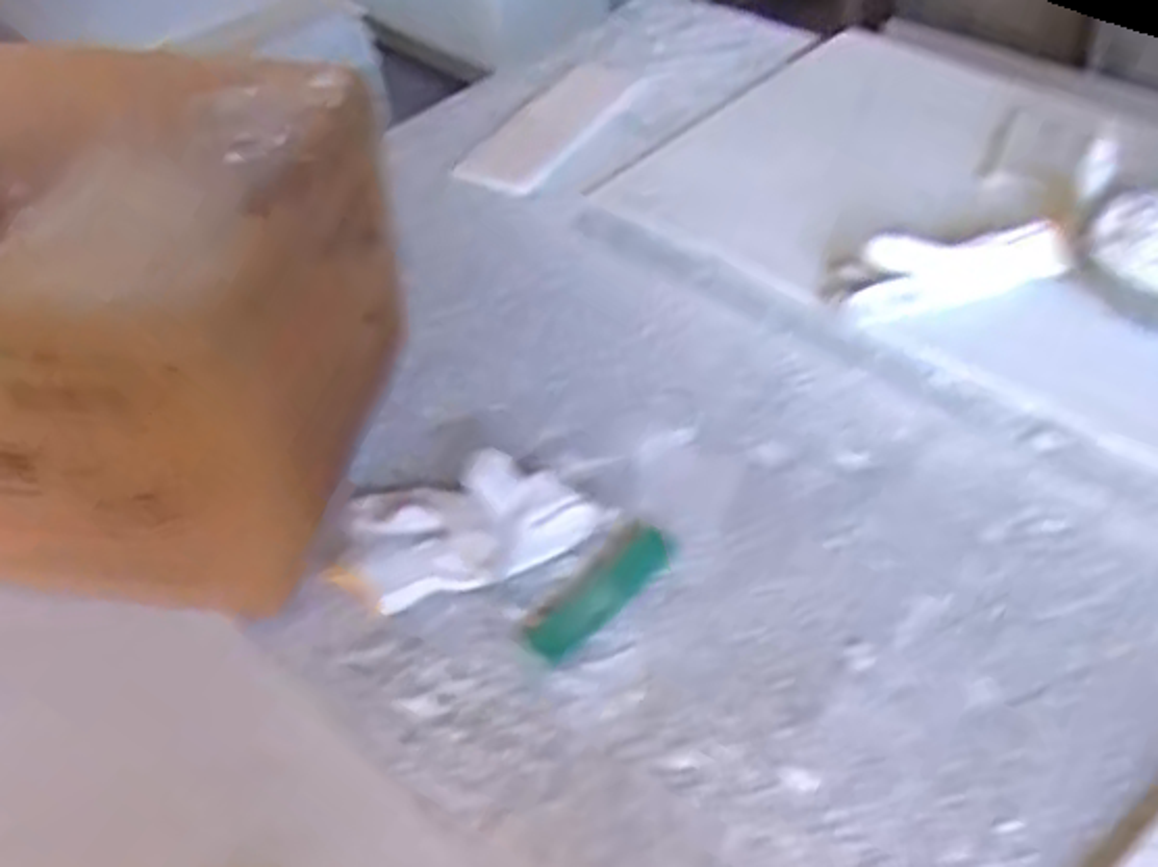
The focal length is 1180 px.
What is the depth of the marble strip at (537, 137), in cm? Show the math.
Opposite edges: (483, 186), (624, 69)
Real size: about 17.7 cm
Apparent size = sqrt((624 - 483)^2 + (186 - 69)^2) = 183 px
Distance from the camera = focal length * real size / apparent size = 1180 * 17.7 / 183 = 114.1 cm
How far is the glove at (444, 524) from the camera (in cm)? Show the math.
Opposite edges: (330, 580), (573, 488)
Real size: about 16.2 cm
Apparent size = sqrt((573 - 330)^2 + (580 - 488)^2) = 260 px
Distance from the camera = focal length * real size / apparent size = 1180 * 16.2 / 260 = 73.5 cm
